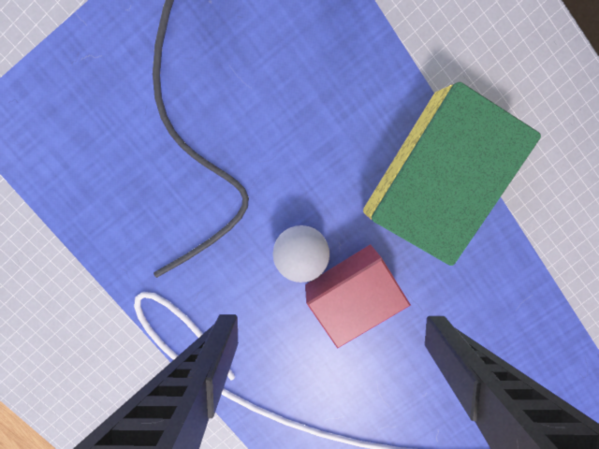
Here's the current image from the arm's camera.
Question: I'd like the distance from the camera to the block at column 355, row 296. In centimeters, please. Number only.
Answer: 24.5

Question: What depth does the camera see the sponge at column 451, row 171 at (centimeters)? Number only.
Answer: 23.1

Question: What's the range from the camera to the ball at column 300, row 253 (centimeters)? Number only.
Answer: 23.8

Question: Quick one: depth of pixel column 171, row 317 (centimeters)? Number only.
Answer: 28.7

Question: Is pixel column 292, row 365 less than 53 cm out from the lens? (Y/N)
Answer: Y.

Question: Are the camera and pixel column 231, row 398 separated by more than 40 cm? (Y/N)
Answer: N.

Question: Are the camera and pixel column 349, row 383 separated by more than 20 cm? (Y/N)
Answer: Y.

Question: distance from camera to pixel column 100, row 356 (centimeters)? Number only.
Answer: 29.3

